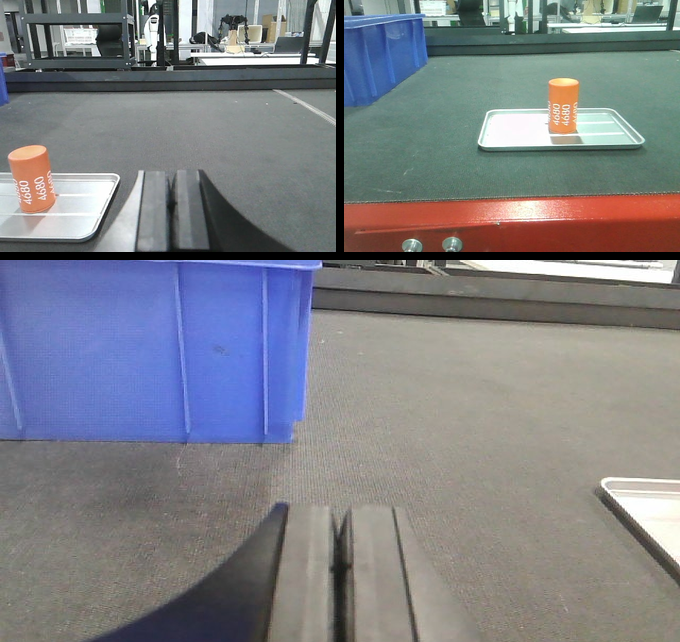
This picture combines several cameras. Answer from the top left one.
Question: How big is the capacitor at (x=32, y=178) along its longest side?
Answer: 9.2 cm

